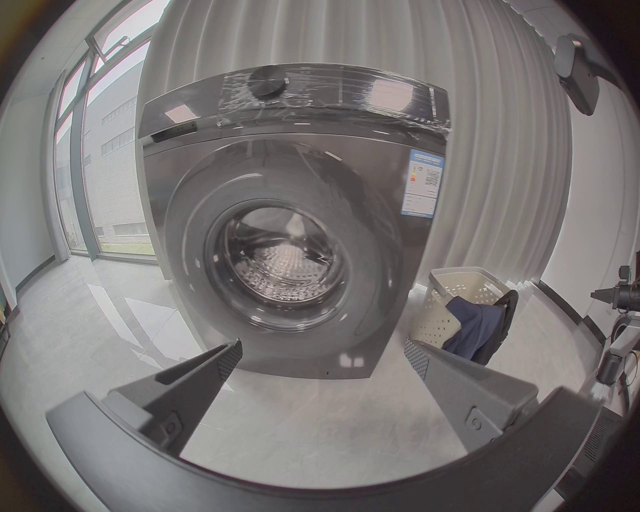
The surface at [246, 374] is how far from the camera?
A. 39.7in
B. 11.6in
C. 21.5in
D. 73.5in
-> C.
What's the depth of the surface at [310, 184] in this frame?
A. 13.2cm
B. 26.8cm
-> B.
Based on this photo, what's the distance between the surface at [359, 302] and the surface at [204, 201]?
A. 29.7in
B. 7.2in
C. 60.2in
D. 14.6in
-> D.
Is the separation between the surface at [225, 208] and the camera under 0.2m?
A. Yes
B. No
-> B.
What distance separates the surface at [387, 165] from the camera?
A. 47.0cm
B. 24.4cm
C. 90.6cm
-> B.
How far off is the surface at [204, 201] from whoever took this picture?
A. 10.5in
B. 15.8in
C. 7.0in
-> A.
